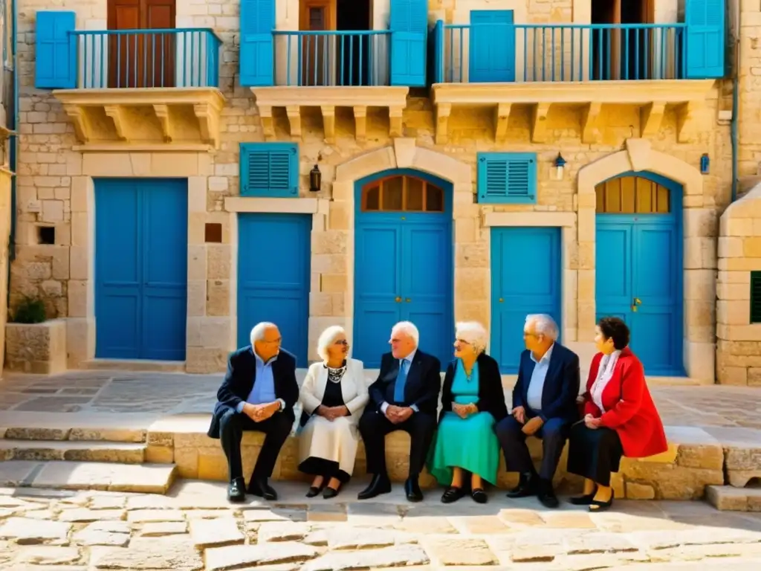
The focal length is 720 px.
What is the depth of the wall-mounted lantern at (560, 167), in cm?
895.3
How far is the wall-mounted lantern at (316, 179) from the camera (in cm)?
906.2
